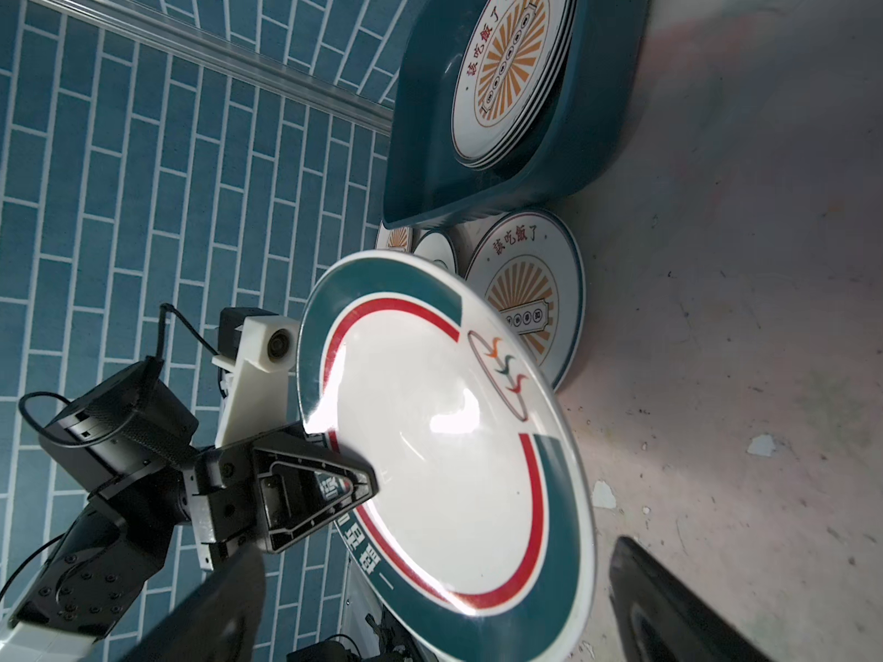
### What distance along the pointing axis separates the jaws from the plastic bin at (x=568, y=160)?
21.7 cm

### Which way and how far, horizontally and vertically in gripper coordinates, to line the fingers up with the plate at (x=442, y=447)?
Right 0.7 cm and down 2.2 cm

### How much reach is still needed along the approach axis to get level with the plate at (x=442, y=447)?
6.4 cm

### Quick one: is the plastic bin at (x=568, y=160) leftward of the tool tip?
Nope

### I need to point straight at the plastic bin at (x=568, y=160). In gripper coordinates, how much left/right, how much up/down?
Right 9.7 cm and up 7.9 cm

